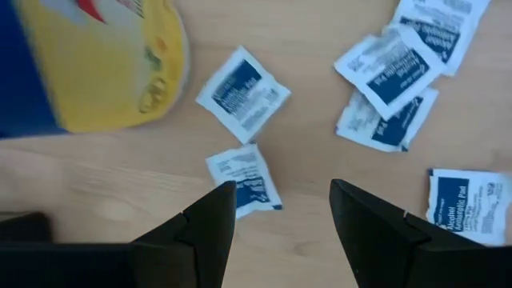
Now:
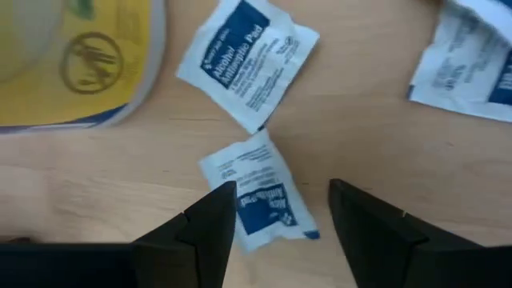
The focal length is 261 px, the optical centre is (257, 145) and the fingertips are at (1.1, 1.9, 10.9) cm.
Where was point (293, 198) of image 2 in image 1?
[268, 185]
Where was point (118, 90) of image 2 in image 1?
[158, 110]
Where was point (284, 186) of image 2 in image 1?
[263, 178]
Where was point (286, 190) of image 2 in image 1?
[264, 180]
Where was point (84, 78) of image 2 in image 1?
[147, 104]
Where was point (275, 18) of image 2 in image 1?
[265, 76]
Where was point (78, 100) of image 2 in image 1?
[136, 116]
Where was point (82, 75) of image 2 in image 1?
[146, 102]
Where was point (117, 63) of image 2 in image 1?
[163, 94]
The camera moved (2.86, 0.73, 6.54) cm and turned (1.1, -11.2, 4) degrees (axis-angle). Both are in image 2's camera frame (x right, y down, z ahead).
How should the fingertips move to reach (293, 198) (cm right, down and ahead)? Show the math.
Same point in image 1: (268, 185)
Lens distortion: small
With the camera's turn undone = (268, 185) rotated by (-1.1, 11.2, -4) degrees = (323, 189)
Parallax in x = 323 - 293 = 30 px
Pixels from centre = 323 - 257 = 66 px
Depth = (focal length * move right - pixels from centre * move ahead) / parallax = (261 * 2.86 - 66 * 6.54) / 30 = (746.46 - 431.64) / 30 = 314.82 / 30 = 10.5 cm
Right of the camera = (x - centre x) * depth / focal length = (293 - 257) * 10.5 / 261 = 1.4 cm
Down from the camera = (y - centre y) * depth / focal length = (198 - 145) * 10.5 / 261 = 2.1 cm
Offset = (right, down, depth) - fingertips = (1.4, 2.1, 10.5) - (1.1, 1.9, 10.9) = (0.3, 0.2, -0.4) cm
If I closed now, would that point be between the fingertips? yes
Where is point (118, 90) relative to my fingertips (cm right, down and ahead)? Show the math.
Same point in image 1: (158, 110)
Lens distortion: small
With the camera's turn undone = (158, 110) rotated by (-1.1, 11.2, -4) degrees = (211, 122)
Parallax in x = 211 - 118 = 93 px
Pixels from centre = 211 - 257 = -46 px
Depth = (focal length * move right - pixels from centre * move ahead) / parallax = (261 * 2.86 - (-46) * 6.54) / 93 = (746.46 - (-300.84)) / 93 = 1047.3 / 93 = 11.3 cm
Right of the camera = (x - centre x) * depth / focal length = (118 - 257) * 11.3 / 261 = -6.0 cm
Down from the camera = (y - centre y) * depth / focal length = (90 - 145) * 11.3 / 261 = -2.4 cm
Offset = (right, down, depth) - fingertips = (-6.0, -2.4, 11.3) - (1.1, 1.9, 10.9) = (-7.1, -4.3, 0.4) cm
If I closed now, would that point be between the fingertips? no
